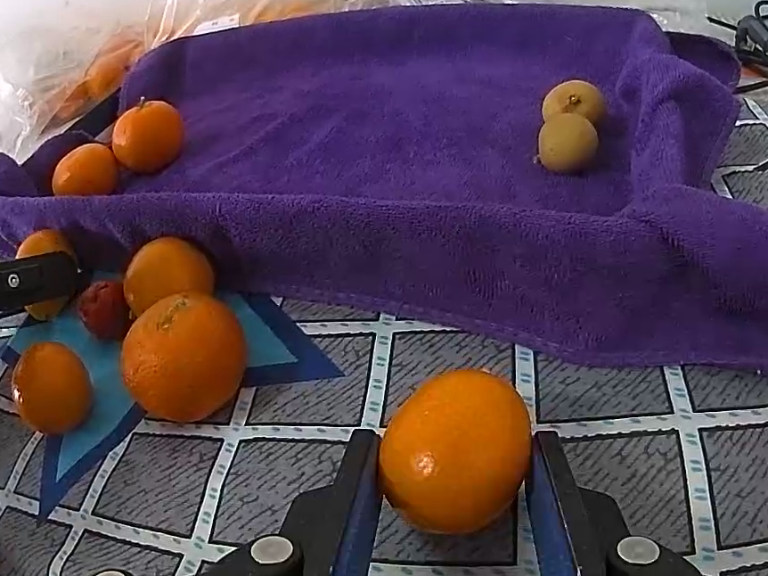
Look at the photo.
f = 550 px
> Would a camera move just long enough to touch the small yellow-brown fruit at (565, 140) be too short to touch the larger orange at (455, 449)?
no
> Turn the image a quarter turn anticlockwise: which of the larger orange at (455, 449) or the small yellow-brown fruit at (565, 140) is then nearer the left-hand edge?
the small yellow-brown fruit
